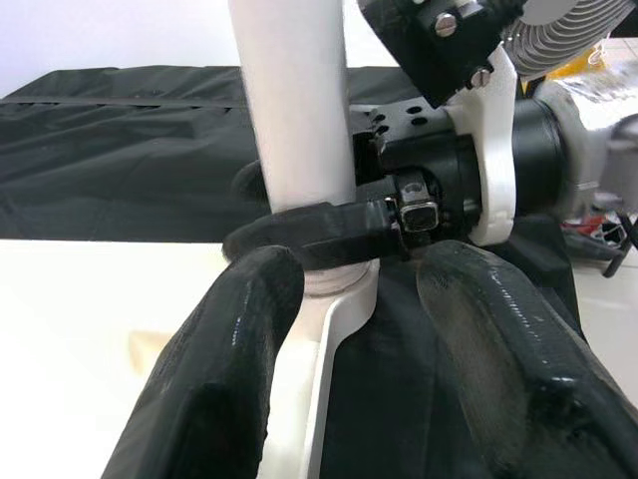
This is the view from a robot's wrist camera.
depth of the spot at x=138, y=156	14.8 inches
depth of the spot at x=273, y=93	5.8 inches
depth of the spot at x=507, y=355	2.4 inches
depth of the spot at x=232, y=320	2.6 inches
depth of the spot at x=124, y=221	12.1 inches
depth of the spot at x=386, y=375	8.1 inches
range to the spot at x=410, y=38	4.8 inches
